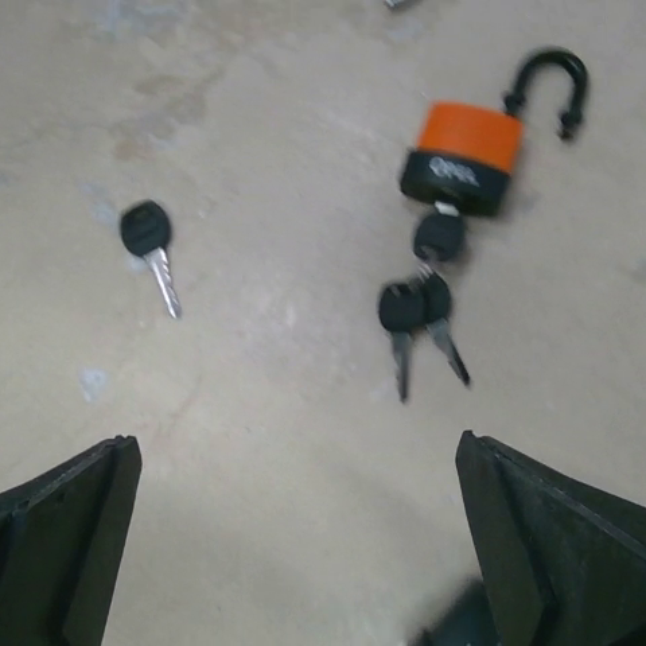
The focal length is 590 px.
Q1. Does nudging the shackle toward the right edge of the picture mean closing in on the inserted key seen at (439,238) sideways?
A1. no

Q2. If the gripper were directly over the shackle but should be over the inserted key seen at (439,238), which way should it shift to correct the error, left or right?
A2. left

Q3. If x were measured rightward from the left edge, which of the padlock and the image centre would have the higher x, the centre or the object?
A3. the object

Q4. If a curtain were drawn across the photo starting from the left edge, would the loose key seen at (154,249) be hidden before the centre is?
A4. yes

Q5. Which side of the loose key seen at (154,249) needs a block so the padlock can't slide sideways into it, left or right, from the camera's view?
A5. right

